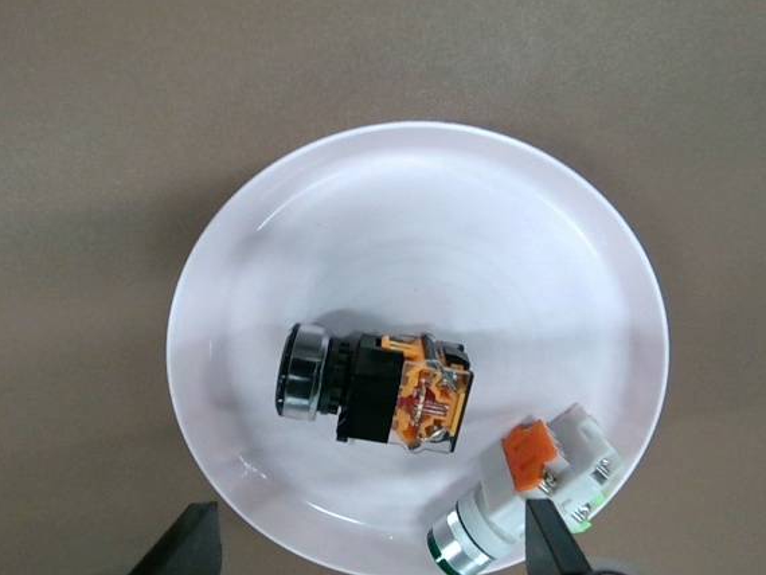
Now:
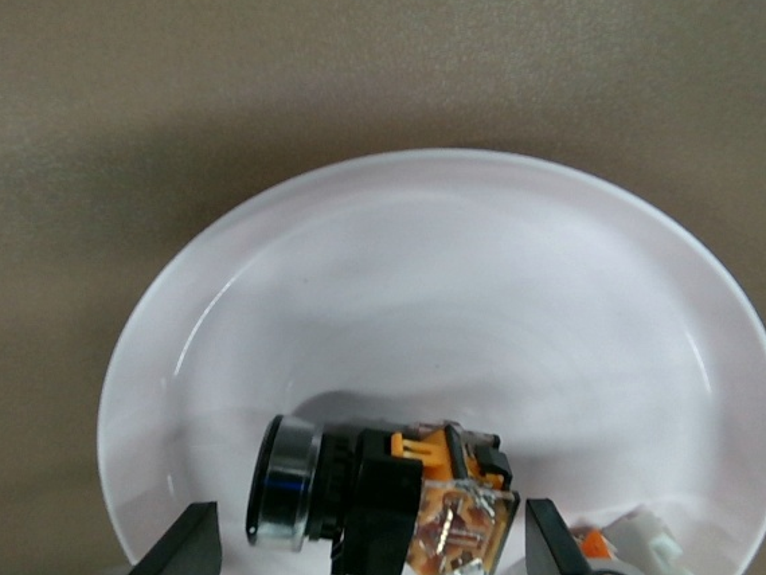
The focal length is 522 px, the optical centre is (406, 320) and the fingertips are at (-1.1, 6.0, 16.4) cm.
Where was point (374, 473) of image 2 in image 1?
[369, 357]
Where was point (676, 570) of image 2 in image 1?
[598, 442]
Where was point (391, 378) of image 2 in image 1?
[383, 299]
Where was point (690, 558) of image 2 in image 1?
[608, 434]
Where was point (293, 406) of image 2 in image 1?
[309, 320]
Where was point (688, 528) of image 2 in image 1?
[608, 415]
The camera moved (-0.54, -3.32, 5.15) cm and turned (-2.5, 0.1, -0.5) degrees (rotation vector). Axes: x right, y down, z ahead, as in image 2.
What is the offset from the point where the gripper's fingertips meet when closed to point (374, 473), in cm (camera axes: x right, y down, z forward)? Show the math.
Same point in image 1: (369, 357)
Lens distortion: small
With the camera's turn undone = (369, 357) rotated by (2.5, -0.1, 0.5) degrees = (368, 334)
Parallax in y = 334 − 473 = -139 px
Pixels from centre = 334 − 320 = 14 px
Depth = (focal length × move down − pixels from centre × move ahead) / parallax = (522 × (-3.32) − 14 × 5.15) / (-139) = (-1733.04 − 72.1) / (-139) = -1805.14 / (-139) = 13.0 cm
Right of the camera = (x − centre x) × depth / focal length = (374 − 406) × 13.0 / 522 = -0.8 cm
Down from the camera = (y − centre y) × depth / focal length = (473 − 320) × 13.0 / 522 = 3.8 cm
From the fingertips = (right, down, depth) − fingertips = (-0.8, 3.8, 13.0) − (-1.1, 6.0, 16.4) = (0.3, -2.2, -3.4) cm
Is that point where the fingertips would close? no
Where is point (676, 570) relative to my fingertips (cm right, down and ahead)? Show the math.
Same point in image 1: (598, 442)
Lens distortion: small
With the camera's turn undone = (598, 442) rotated by (2.5, -0.1, 0.5) degrees = (594, 420)
Parallax in y = 420 − 570 = -150 px
Pixels from centre = 420 − 320 = 100 px
Depth = (focal length × move down − pixels from centre × move ahead) / parallax = (522 × (-3.32) − 100 × 5.15) / (-150) = (-1733.04 − 515) / (-150) = -2248.04 / (-150) = 15.0 cm
Right of the camera = (x − centre x) × depth / focal length = (676 − 406) × 15.0 / 522 = 7.8 cm
Down from the camera = (y − centre y) × depth / focal length = (570 − 320) × 15.0 / 522 = 7.2 cm
From the fingertips = (right, down, depth) − fingertips = (7.8, 7.2, 15.0) − (-1.1, 6.0, 16.4) = (8.9, 1.2, -1.4) cm
Is that point where the fingertips would close? no
